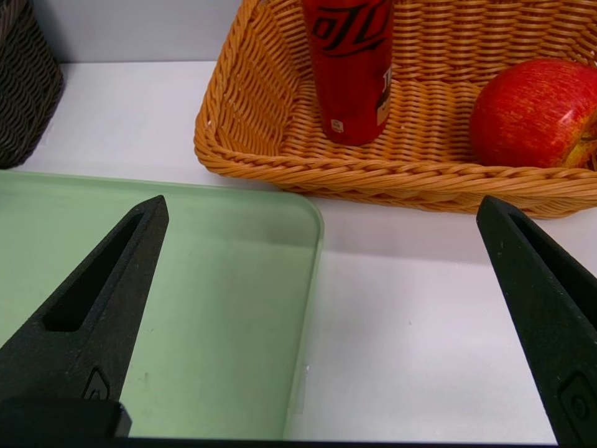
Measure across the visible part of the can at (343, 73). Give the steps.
True size ≈ 5.7 cm
Endpoints: (313, 73), (391, 73)
Size in pixels = 391 − 313 = 78 px
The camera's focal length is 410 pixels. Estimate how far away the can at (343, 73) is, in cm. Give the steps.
Distance from the camera = focal length × true size ÷ size in pixels = 410 × 5.7 ÷ 78 = 30.0 cm
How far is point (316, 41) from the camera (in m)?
0.270
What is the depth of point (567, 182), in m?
0.211
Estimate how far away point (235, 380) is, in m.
0.273
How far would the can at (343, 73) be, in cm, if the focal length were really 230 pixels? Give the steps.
Distance from the camera = focal length × true size ÷ size in pixels = 230 × 5.7 ÷ 78 = 16.8 cm
